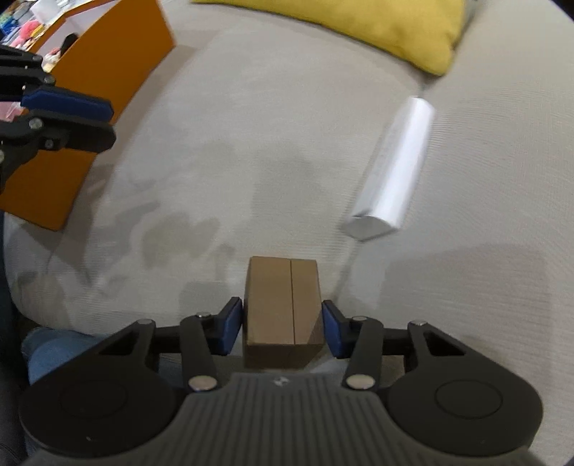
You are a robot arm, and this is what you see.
<question>So how far away from us is the beige sofa at column 251, row 161 in this picture? Answer in centimeters.</question>
<answer>23.0</answer>
<question>Estimate, in the real 3D scene, the distance from pixel column 313, row 309 to the beige sofa at column 251, row 161. Answer in centimeters.</question>
<answer>15.1</answer>
<question>Tell me if the orange bin at column 122, row 60 is beyond 50 centimetres from the camera. Return a boolean.</question>
<answer>False</answer>
<question>Which sits further from the lens, pixel column 226, row 132 or pixel column 313, row 309?</question>
<answer>pixel column 226, row 132</answer>
<question>Is pixel column 252, row 205 at less than 50 centimetres from the camera? Return a boolean.</question>
<answer>True</answer>
<question>Tell me the distance from the viewpoint to pixel column 141, row 122. Answer in centimeters.</question>
<answer>24.7</answer>
<question>Depth reading at pixel column 278, row 33? Answer in centimeters.</question>
<answer>27.5</answer>
